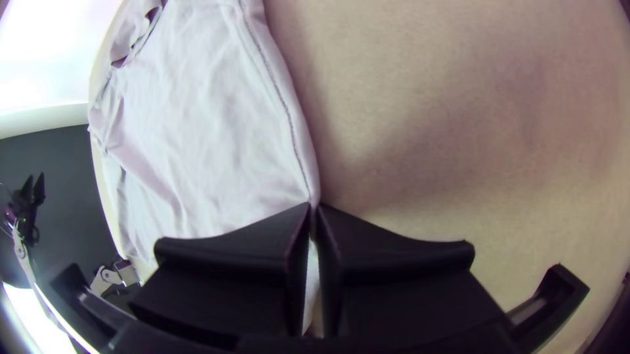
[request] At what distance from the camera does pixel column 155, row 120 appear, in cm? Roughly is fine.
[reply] 18 cm
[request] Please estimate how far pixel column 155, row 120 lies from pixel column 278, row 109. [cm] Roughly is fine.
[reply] 16 cm
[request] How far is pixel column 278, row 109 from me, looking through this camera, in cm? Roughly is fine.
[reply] 11 cm
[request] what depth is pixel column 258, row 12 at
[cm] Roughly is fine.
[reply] 11 cm
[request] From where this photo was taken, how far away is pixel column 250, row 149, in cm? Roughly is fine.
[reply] 12 cm
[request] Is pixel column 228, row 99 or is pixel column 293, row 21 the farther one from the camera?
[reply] Pixel column 228, row 99
